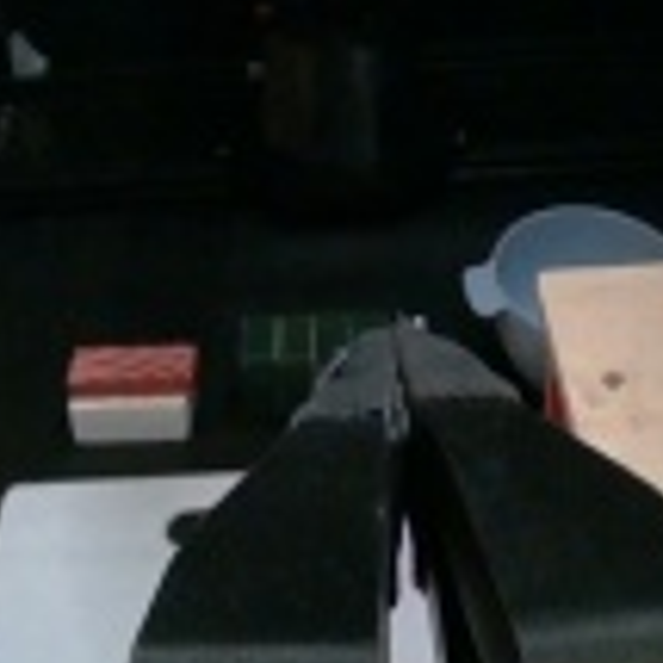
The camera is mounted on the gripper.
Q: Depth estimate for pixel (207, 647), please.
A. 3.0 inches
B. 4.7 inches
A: A
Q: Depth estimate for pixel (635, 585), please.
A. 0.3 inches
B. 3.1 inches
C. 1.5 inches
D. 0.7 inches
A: B
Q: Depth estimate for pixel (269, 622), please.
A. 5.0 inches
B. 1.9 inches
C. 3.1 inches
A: C
